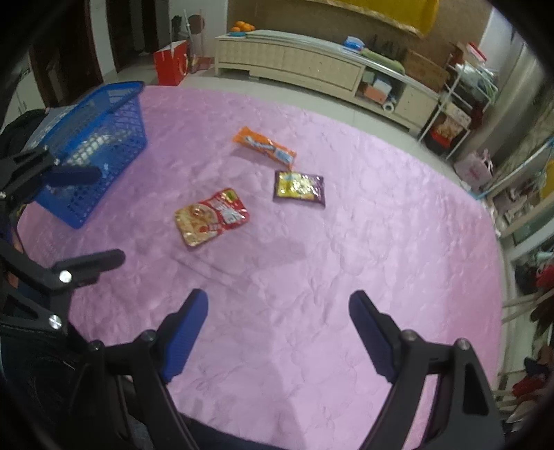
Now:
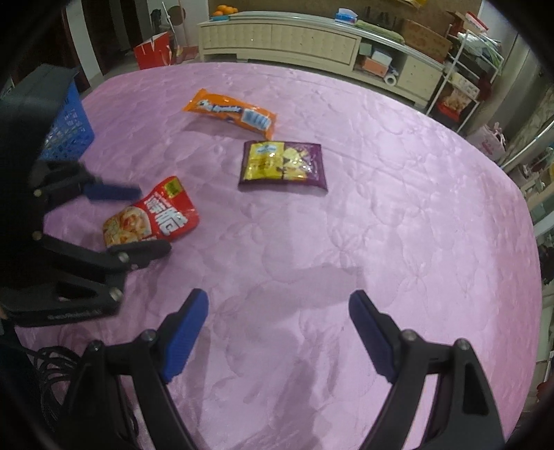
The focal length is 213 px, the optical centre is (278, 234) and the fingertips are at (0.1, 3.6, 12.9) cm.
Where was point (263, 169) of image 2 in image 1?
[289, 190]
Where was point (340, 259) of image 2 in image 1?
[331, 245]
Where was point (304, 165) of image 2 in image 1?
[313, 190]
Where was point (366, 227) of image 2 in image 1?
[347, 229]
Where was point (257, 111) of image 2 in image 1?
[285, 151]
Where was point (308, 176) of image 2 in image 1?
[315, 197]
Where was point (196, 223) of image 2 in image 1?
[248, 219]
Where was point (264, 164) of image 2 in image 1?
[289, 187]
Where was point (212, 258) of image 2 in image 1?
[258, 240]
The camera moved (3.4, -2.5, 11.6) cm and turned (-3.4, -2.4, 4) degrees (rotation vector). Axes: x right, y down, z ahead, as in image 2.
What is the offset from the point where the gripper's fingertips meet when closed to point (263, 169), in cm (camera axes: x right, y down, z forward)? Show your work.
Same point in image 1: (289, 190)
Lens distortion: small
Without the rotation = (289, 190) rotated by (3.4, 2.4, -4) degrees = (295, 176)
Shift in x = 295 - 263 = 32 px
Pixels from centre = 295 - 278 = 17 px
Depth = (focal length * move right - pixels from centre * move ahead) / shift = (213 * 3.4 - 17 * 11.6) / 32 = (724.2 - 197.2) / 32 = 527 / 32 = 16.5 cm
Right of the camera ~ -1.2 cm
Down from the camera ~ -5.2 cm
From the fingertips = (right, down, depth) - fingertips = (-1.2, -5.2, 16.5) - (0.1, 3.6, 12.9) = (-1.3, -8.8, 3.6) cm
Between the fingers? no
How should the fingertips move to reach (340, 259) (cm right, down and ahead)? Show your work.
Same point in image 1: (331, 245)
Lens distortion: small
Without the rotation = (331, 245) rotated by (3.4, 2.4, -4) degrees = (341, 228)
Shift in y = 228 - 259 = -31 px
Pixels from centre = 228 - 234 = -6 px
Depth = (focal length * move down - pixels from centre * move ahead) / shift = (213 * (-2.5) - (-6) * 11.6) / (-31) = (-532.5 - (-69.6)) / (-31) = -462.9 / (-31) = 14.9 cm
Right of the camera ~ 4.5 cm
Down from the camera ~ 1.8 cm
From the fingertips = (right, down, depth) - fingertips = (4.5, 1.8, 14.9) - (0.1, 3.6, 12.9) = (4.4, -1.8, 2.0) cm
Between the fingers? no
